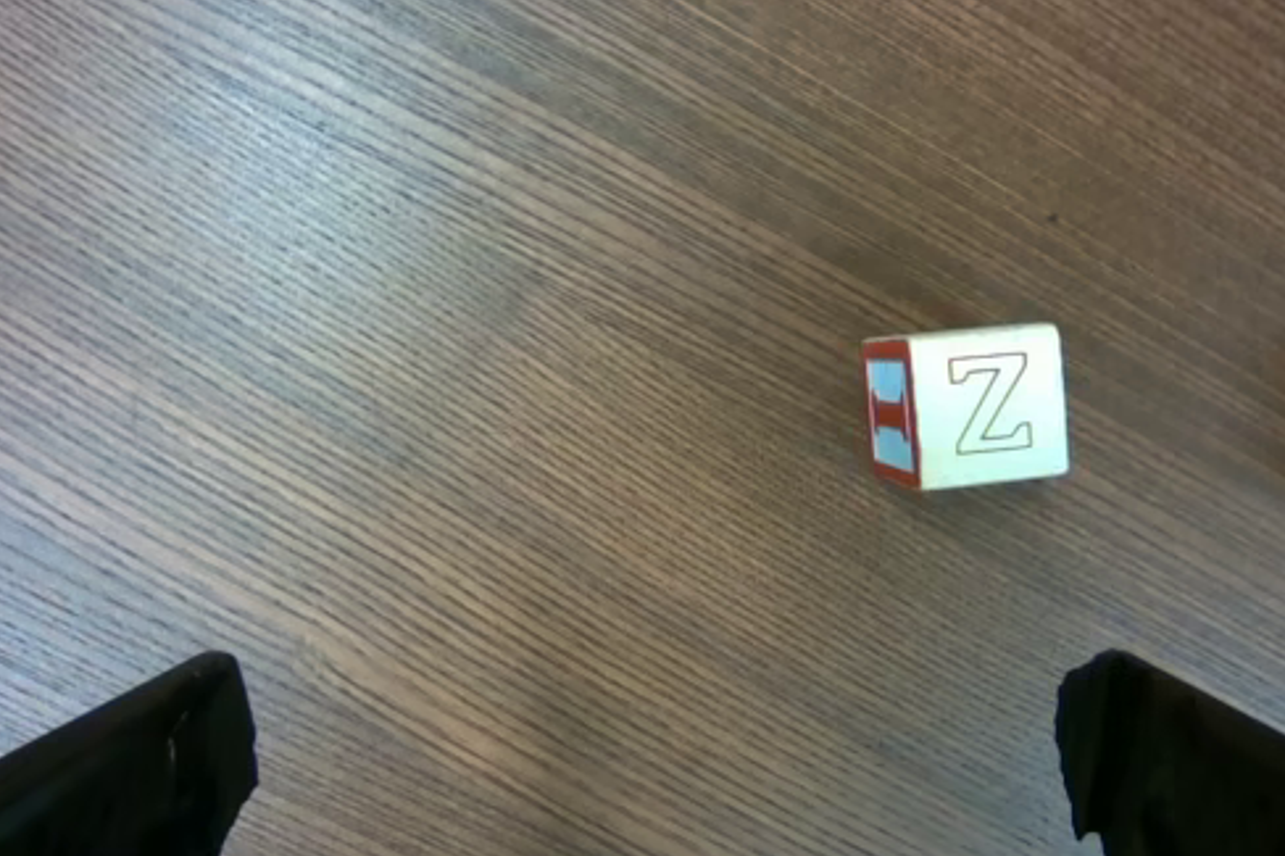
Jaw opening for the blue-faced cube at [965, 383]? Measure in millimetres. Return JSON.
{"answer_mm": 38}
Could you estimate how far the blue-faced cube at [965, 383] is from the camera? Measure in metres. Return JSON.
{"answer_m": 0.163}
